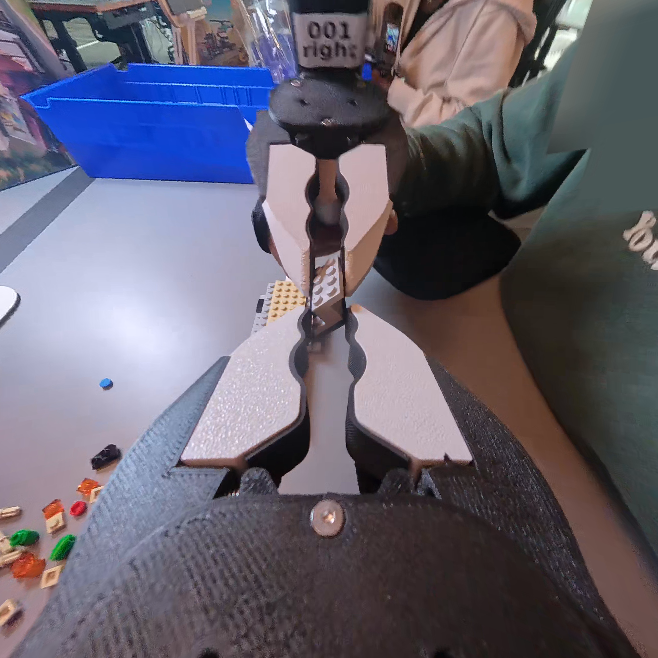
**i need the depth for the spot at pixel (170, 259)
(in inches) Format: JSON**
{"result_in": 12.7}

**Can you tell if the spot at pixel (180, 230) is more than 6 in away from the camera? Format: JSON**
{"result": true}

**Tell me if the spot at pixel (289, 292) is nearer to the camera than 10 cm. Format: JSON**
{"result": false}

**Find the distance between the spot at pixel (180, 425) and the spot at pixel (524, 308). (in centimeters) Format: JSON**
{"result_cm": 28.4}

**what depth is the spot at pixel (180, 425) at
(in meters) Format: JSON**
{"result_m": 0.071}

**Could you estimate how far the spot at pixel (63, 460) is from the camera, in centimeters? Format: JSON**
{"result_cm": 19.3}

